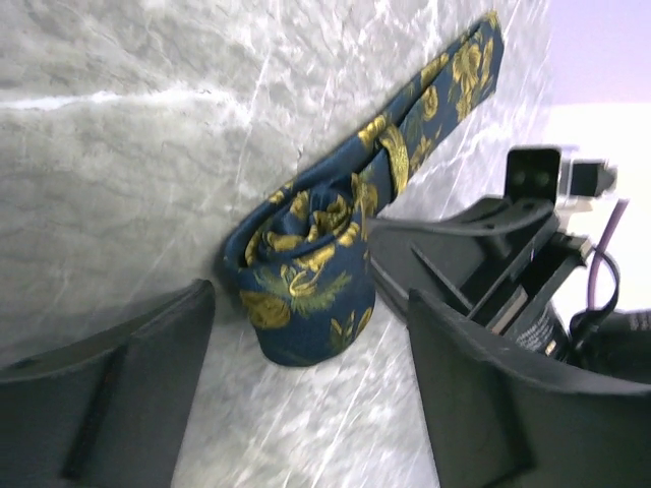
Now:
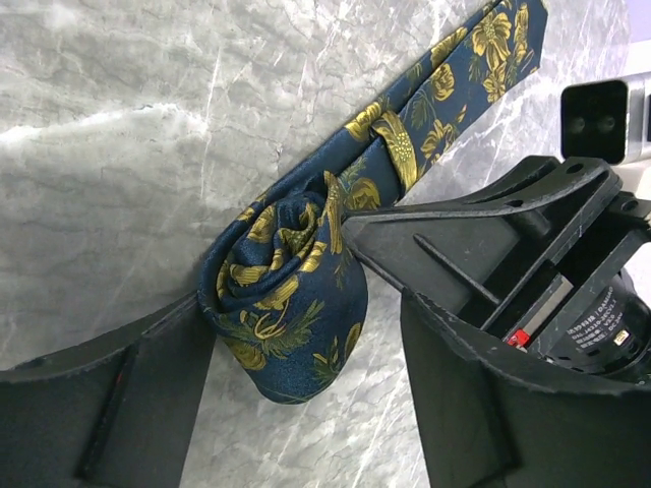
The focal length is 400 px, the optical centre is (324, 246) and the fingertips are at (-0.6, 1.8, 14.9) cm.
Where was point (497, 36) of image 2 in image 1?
[470, 64]
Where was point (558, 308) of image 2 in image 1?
[516, 316]
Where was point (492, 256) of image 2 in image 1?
[466, 269]
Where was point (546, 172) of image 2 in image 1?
[504, 208]
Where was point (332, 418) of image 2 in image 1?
[307, 409]
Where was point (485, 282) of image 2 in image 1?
[460, 289]
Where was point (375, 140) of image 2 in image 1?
[381, 151]
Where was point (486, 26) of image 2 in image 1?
[463, 55]
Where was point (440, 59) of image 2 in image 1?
[428, 81]
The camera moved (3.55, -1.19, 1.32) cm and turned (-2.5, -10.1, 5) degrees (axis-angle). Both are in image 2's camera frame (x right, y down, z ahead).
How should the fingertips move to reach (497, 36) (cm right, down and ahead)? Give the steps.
Match in image 1: (470, 64)
Lens distortion: small
Without the rotation = (470, 64) rotated by (2.5, 10.1, -5) degrees = (541, 9)
Disparity in x = 541 - 497 = 44 px
Pixels from centre = 541 - 324 = 217 px
Depth = (focal length * move right - pixels from centre * move ahead) / disparity = (400 * 3.55 - 217 * 1.32) / 44 = (1420 - 286.44) / 44 = 1133.56 / 44 = 25.8 cm
Right of the camera ≈ 11.3 cm
Down from the camera ≈ -13.8 cm
Offset = (right, down, depth) - fingertips = (11.3, -13.8, 25.8) - (-0.6, 1.8, 14.9) = (11.9, -15.6, 10.9) cm
Would the fingertips close on that exact spot? no
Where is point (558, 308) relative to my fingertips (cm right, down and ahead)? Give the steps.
Match in image 1: (516, 316)
Lens distortion: small
Without the rotation = (516, 316) rotated by (2.5, 10.1, -5) degrees = (616, 283)
Disparity in x = 616 - 558 = 58 px
Pixels from centre = 616 - 324 = 292 px
Depth = (focal length * move right - pixels from centre * move ahead) / disparity = (400 * 3.55 - 292 * 1.32) / 58 = (1420 - 385.44) / 58 = 1034.56 / 58 = 17.8 cm
Right of the camera = (x - centre x) * depth / focal length = (558 - 324) * 17.8 / 400 = 10.4 cm
Down from the camera = (y - centre y) * depth / focal length = (308 - 246) * 17.8 / 400 = 2.8 cm
Offset = (right, down, depth) - fingertips = (10.4, 2.8, 17.8) - (-0.6, 1.8, 14.9) = (11.0, 1.0, 2.9) cm
Would the fingertips close on that exact spot? no
